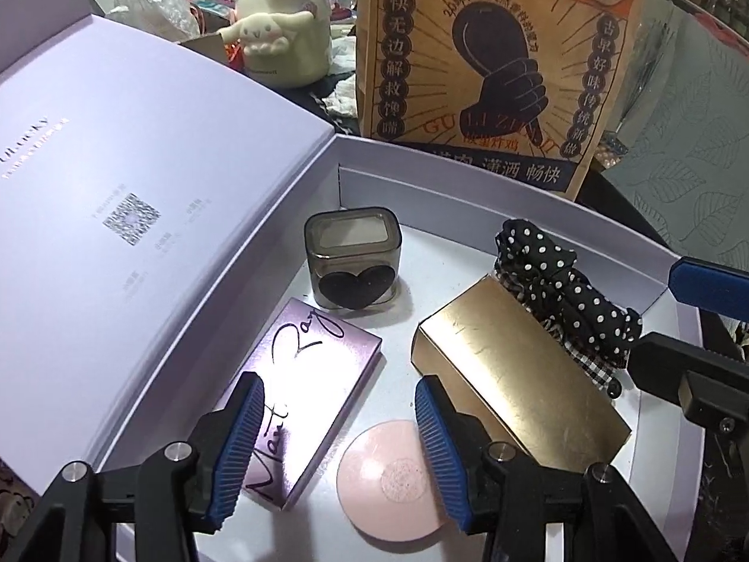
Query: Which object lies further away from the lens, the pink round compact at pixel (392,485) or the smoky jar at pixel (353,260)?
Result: smoky jar
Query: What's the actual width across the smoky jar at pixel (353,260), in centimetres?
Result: 4.2
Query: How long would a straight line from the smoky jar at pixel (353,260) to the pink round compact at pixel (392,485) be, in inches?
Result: 3.8
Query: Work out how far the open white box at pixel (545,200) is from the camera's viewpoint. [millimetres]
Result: 162
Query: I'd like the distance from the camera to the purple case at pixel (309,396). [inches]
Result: 5.9
